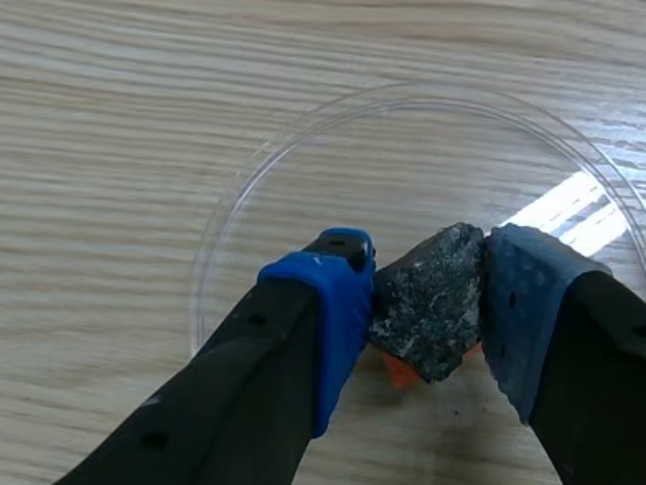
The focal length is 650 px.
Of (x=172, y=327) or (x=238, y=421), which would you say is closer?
(x=238, y=421)

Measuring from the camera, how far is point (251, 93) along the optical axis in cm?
14.7

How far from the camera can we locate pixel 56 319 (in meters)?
0.14

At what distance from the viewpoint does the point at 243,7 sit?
0.501 feet

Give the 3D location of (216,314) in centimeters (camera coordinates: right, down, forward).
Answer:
(-2.2, 1.5, 13.6)

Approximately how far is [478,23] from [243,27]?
0.178ft

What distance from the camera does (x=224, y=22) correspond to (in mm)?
152

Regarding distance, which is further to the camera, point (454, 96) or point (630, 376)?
point (454, 96)

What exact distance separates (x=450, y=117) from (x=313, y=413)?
7.0 centimetres

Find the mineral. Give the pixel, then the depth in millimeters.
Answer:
(427, 310), 135 millimeters

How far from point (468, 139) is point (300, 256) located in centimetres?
4.8

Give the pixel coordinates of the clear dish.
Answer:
[302, 174]

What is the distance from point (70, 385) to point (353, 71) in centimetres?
9.1

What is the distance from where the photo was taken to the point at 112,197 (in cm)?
14.4

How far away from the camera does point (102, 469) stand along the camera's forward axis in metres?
0.07

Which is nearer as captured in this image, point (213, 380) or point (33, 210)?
point (213, 380)

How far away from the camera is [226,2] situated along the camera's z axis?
15.3cm

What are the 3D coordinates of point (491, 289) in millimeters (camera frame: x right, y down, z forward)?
(36, 10, 138)

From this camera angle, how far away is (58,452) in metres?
0.13

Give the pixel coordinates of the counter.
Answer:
[22,42]
